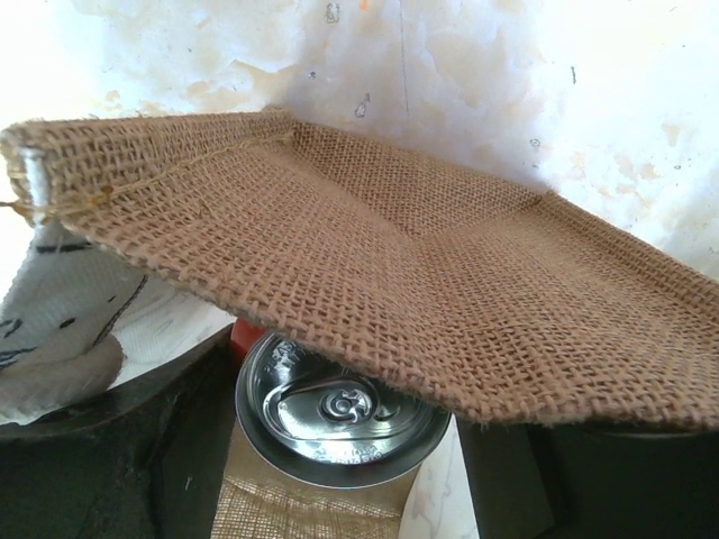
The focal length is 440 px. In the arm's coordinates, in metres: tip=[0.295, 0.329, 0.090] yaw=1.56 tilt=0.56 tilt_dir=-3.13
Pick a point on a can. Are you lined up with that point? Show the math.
Can: pixel (330, 426)
Where the gripper would land: (348, 333)
Error right in the picture ≈ -0.004 m
Error up in the picture ≈ -0.007 m
Picture right, in the arm's axes = (cos(yaw), sin(yaw)) = (cos(1.56), sin(1.56)) = (0.011, 1.000)
Picture up, in the arm's axes = (-sin(yaw), cos(yaw)) = (-1.000, 0.011)
Move = error right * picture right + error up * picture up = -0.004 * (0.011, 1.000) + (-0.007) * (-1.000, 0.011) = (0.007, -0.004) m
Goal = tip + move = (0.295, 0.329) + (0.007, -0.004) = (0.302, 0.325) m
Length of the move = sqrt(0.007^2 + (-0.004)^2) = 0.008 m
Lined up (within 0.02 m)? 0.008 < 0.02, so yes
